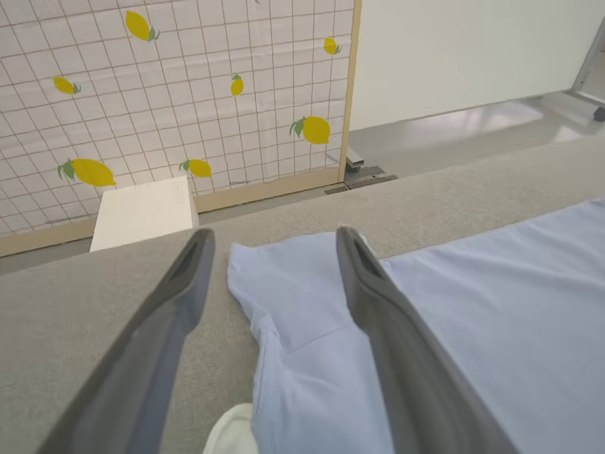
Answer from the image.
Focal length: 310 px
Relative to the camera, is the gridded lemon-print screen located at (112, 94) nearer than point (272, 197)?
Yes.
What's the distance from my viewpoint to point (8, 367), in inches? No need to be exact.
It's roughly 9 inches from the lens.
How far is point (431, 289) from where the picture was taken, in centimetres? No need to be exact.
Its depth is about 28 centimetres.
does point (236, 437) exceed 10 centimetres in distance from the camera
Yes.
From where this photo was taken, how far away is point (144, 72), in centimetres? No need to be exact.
That's 60 centimetres.
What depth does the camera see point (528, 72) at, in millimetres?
Roughly 1203 millimetres.
